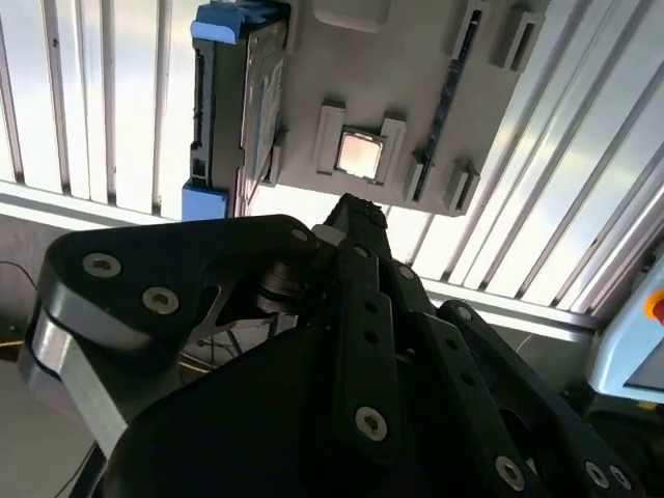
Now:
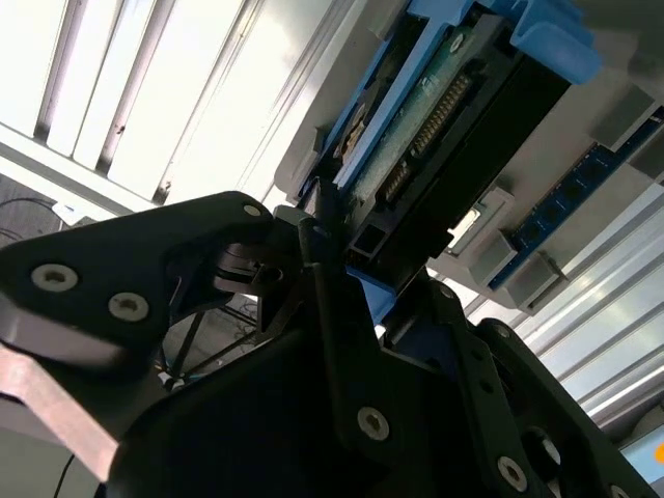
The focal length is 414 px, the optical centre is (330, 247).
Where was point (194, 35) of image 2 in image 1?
[135, 86]
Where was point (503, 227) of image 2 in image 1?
[414, 150]
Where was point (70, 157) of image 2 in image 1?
[89, 199]
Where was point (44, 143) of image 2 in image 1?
[70, 195]
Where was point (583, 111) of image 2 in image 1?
[429, 36]
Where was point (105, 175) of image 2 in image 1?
[115, 205]
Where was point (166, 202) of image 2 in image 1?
[162, 212]
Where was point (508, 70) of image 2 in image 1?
[210, 47]
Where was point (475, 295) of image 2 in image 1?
[423, 214]
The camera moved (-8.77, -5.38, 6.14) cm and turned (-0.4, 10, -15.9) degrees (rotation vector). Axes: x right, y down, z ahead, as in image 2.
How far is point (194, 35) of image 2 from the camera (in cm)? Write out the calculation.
Same point in image 1: (135, 86)
Lens distortion: small
With the camera's turn undone = (135, 86) rotated by (0.4, -10, 15.9) degrees = (98, 5)
Disparity in x = 98 − 194 = -96 px
Pixels from centre = 98 − 330 = -232 px
Depth = (focal length × move right − pixels from centre × move ahead) / disparity = (414 × (-8.77) − (-232) × 6.14) / (-96) = (-3630.78 − (-1424.48)) / (-96) = -2206.3 / (-96) = 23.0 cm
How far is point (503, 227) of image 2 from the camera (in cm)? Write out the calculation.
Same point in image 1: (414, 150)
Lens distortion: small
With the camera's turn undone = (414, 150) rotated by (0.4, -10, 15.9) degrees = (365, 166)
Disparity in x = 365 − 503 = -138 px
Pixels from centre = 365 − 330 = 35 px
Depth = (focal length × move right − pixels from centre × move ahead) / disparity = (414 × (-8.77) − 35 × 6.14) / (-138) = (-3630.78 − 214.9) / (-138) = -3845.68 / (-138) = 27.9 cm
